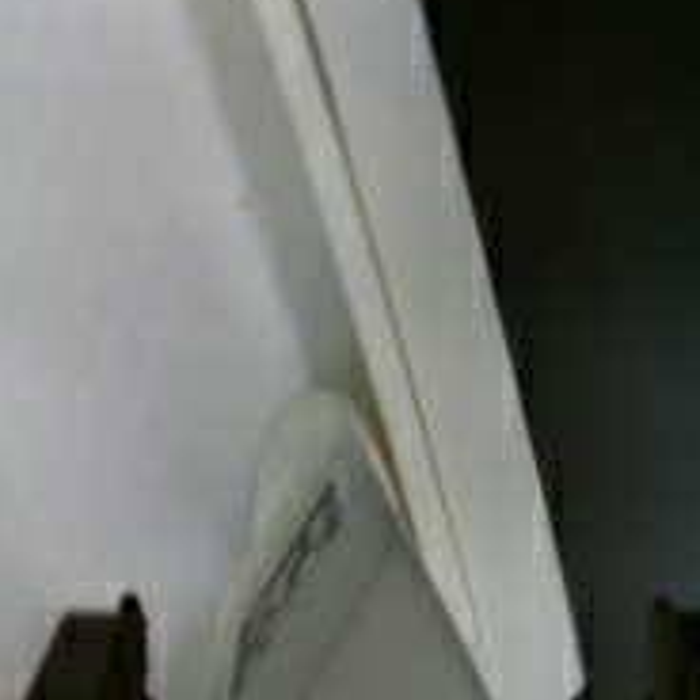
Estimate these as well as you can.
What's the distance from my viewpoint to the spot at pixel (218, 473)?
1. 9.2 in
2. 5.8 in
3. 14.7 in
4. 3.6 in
2. 5.8 in
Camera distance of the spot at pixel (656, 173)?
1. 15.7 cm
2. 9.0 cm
1. 15.7 cm
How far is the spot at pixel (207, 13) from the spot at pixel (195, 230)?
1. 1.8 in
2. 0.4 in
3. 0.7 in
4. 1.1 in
4. 1.1 in
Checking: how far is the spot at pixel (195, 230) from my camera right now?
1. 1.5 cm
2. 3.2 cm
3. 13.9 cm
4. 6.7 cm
3. 13.9 cm
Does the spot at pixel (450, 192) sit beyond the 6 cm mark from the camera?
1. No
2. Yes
2. Yes
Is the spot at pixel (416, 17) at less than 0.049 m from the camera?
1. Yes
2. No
2. No
